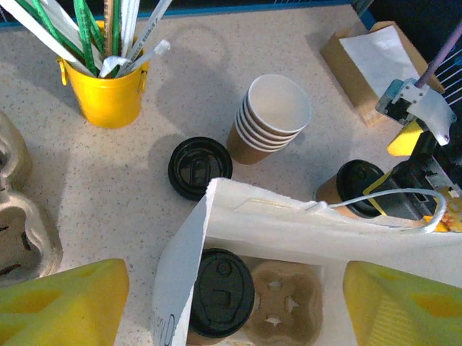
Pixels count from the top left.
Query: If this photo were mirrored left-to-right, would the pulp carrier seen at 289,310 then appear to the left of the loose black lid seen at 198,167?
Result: yes
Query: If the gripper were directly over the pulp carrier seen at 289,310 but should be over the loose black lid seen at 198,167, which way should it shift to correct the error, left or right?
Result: left
